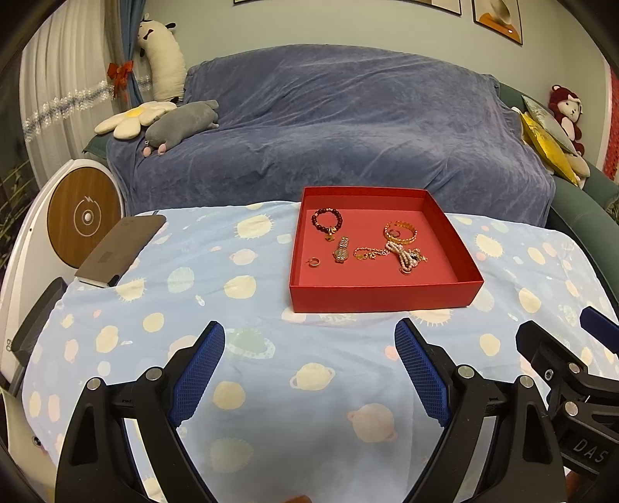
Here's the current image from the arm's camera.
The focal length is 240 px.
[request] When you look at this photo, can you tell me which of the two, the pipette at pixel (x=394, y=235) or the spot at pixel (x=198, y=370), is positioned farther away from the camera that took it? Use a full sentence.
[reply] This image doesn't seem to have a pipette in it.
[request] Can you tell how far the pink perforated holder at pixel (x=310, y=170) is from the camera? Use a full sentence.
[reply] I can't see the pink perforated holder here.
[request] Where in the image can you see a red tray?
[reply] (x=383, y=298)
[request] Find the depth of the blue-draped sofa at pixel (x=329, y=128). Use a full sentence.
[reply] Along the camera's viewing axis, the blue-draped sofa at pixel (x=329, y=128) is 91.7cm out.
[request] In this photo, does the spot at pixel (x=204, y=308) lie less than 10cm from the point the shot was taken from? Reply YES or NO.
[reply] NO.
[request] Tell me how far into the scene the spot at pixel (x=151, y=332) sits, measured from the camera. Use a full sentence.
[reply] The camera is separated from the spot at pixel (x=151, y=332) by 25.8cm.
